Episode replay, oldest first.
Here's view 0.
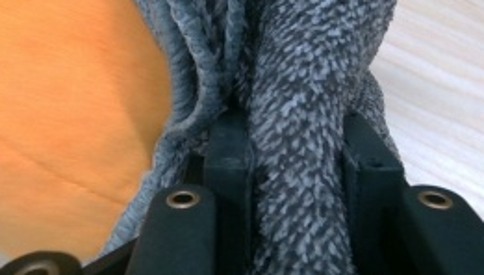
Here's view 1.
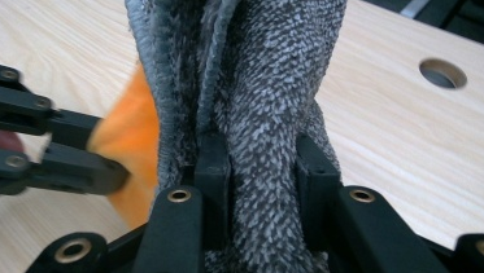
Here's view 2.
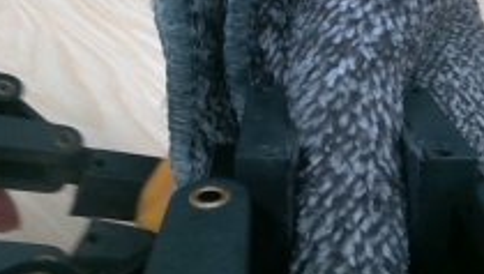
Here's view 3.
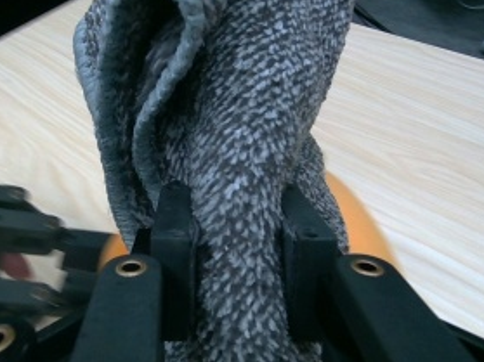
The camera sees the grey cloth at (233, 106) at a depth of 7.9 cm.
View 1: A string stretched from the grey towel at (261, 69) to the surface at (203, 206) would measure 4.2 cm.
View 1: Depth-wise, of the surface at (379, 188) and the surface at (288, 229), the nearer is the surface at (288, 229).
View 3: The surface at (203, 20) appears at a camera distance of 7.3 cm.
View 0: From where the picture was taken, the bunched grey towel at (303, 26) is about 8.2 cm away.
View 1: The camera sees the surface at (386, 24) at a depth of 36.9 cm.
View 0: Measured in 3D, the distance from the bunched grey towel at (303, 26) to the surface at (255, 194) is 3.5 cm.
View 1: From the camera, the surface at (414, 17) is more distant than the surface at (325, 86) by 116.3 cm.
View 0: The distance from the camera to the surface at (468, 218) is 6.5 cm.
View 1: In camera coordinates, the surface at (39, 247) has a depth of 19.2 cm.
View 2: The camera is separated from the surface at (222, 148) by 9.5 cm.
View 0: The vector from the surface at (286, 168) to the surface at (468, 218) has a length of 3.2 cm.
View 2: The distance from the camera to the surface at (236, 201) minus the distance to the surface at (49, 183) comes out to -7.3 cm.
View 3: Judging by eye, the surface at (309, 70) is 8.2 cm from the camera.
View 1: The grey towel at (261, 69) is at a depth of 8.1 cm.
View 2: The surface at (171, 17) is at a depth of 9.0 cm.
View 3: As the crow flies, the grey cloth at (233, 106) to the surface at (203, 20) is 1.8 cm.
